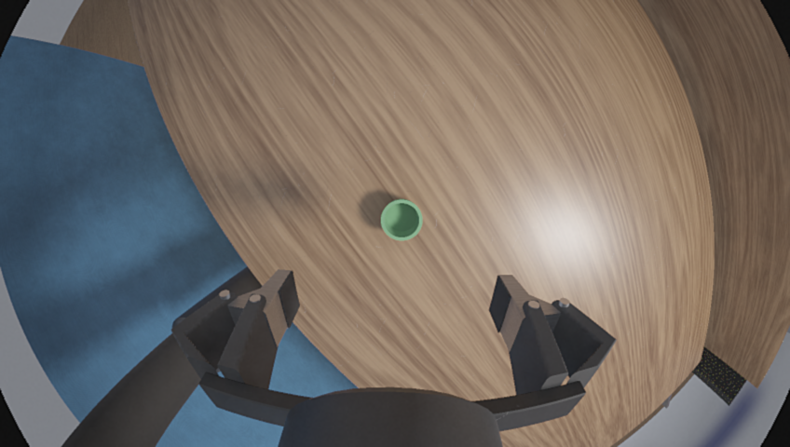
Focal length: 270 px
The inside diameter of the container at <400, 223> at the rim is 1.1 in.
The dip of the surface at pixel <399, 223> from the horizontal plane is 0 degrees.
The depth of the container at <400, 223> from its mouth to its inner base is 0.6 in.
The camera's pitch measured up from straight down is 12 degrees.
